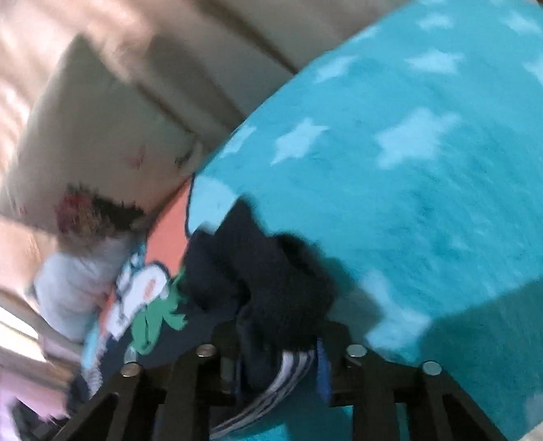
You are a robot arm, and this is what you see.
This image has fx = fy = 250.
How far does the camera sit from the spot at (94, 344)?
About 16.4 inches

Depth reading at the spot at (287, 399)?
About 4.1 inches

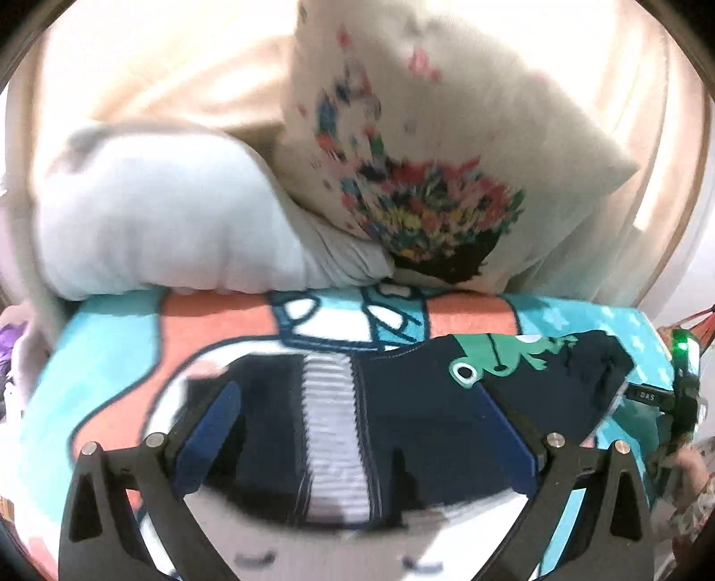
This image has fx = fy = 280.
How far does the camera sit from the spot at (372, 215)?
About 9.1 inches

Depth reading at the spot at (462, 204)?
About 7.9 inches

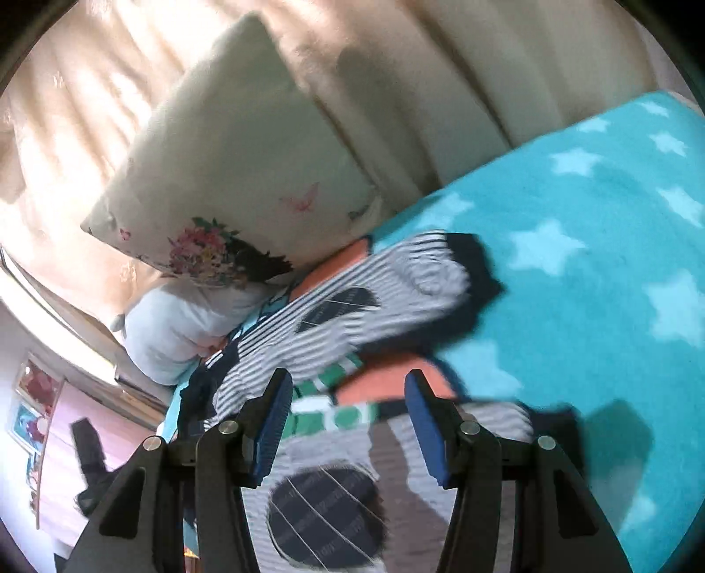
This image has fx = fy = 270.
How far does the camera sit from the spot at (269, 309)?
About 14.8 inches

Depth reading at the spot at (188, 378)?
About 19.4 inches

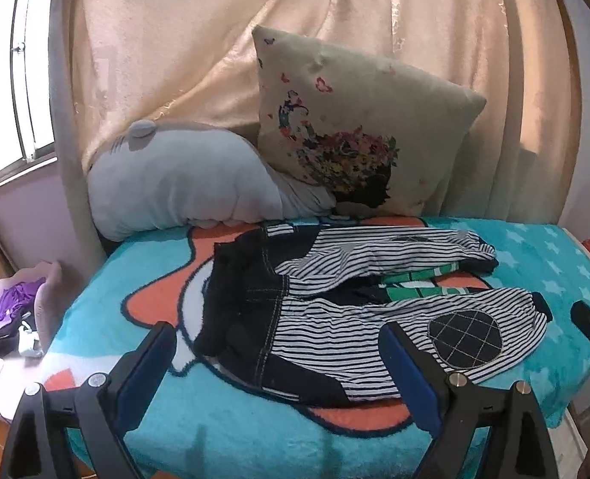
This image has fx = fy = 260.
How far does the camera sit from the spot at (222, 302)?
About 10.7 inches

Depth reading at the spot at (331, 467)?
About 5.8 inches

